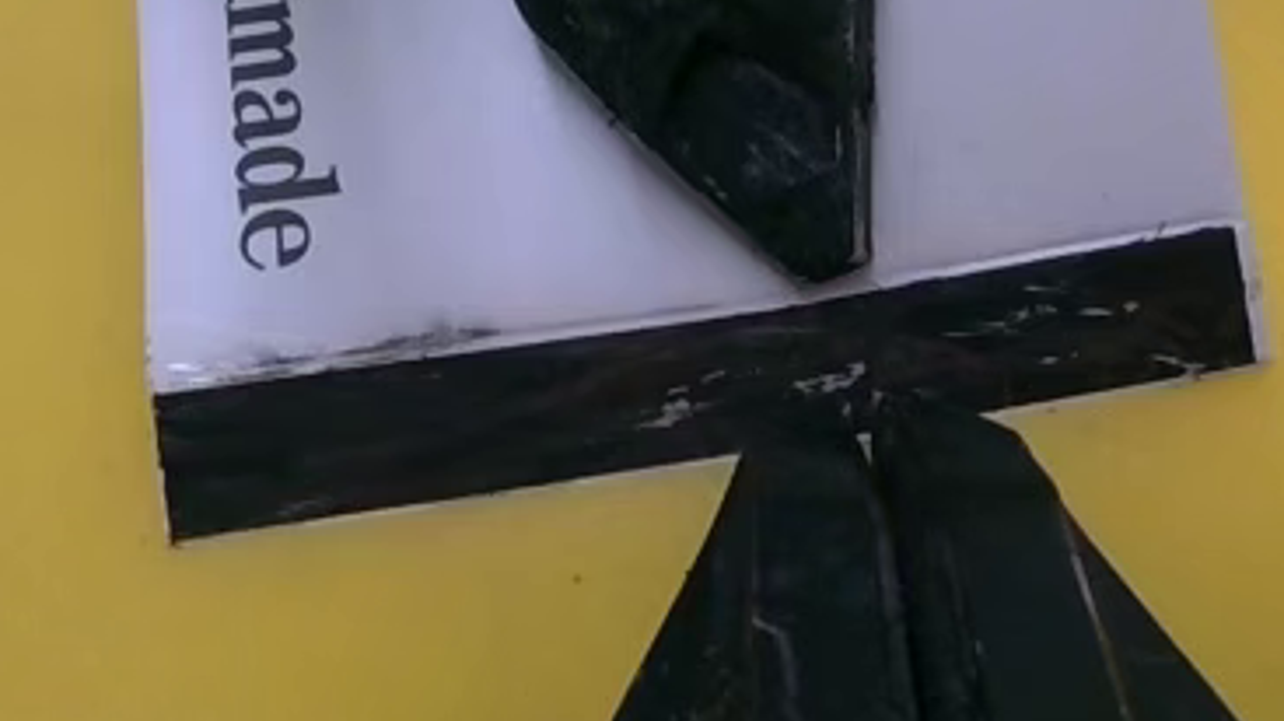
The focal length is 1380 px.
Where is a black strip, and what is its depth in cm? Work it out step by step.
Pixel: (390, 435)
Endpoints: (164, 469), (1242, 298)
Size in the image = √((1242 - 164)² + (469 - 298)²) = 1091 px
Actual size ≈ 8.3 cm
Depth = focal length × actual size / size in the image = 1380 × 8.3 / 1091 = 10.5 cm
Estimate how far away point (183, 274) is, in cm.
11.0
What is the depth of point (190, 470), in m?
0.105
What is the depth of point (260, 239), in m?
0.109
